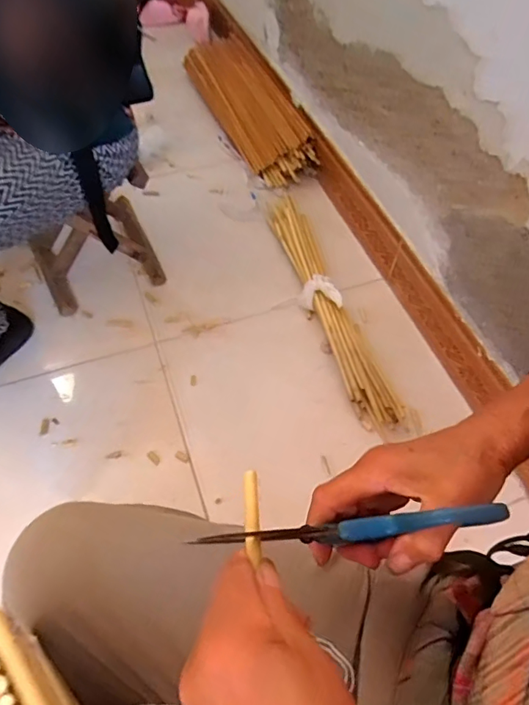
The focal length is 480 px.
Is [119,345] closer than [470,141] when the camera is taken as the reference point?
No

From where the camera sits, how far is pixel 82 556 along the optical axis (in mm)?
335

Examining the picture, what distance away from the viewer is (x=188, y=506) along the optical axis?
75.2cm

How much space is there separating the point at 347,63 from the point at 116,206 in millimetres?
532

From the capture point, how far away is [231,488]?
0.766 meters

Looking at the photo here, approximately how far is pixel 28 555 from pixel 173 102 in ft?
3.768

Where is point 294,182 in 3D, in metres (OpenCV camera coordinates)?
(0.068, -0.391, 1.113)

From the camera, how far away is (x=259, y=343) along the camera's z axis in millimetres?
914

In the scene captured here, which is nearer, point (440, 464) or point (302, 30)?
point (440, 464)

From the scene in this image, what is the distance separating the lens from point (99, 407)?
82.6cm

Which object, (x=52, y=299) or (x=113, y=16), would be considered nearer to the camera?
(x=113, y=16)

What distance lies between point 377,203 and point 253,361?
0.392 meters

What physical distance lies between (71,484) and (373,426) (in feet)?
1.639

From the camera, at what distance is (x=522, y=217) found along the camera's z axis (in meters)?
0.626

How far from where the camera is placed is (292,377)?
0.883 meters

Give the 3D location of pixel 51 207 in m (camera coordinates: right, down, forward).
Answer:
(-0.297, -0.202, 0.673)

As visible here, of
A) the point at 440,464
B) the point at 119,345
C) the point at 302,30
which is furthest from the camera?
the point at 302,30

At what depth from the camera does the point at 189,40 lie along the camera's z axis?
1.431 meters

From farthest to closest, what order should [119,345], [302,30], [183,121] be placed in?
[183,121] → [302,30] → [119,345]

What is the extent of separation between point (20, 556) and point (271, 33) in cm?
122.7

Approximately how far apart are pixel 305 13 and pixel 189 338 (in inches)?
27.86

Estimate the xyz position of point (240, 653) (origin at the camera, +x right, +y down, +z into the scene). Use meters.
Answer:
(-0.009, 0.115, 0.184)

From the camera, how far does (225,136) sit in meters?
1.188
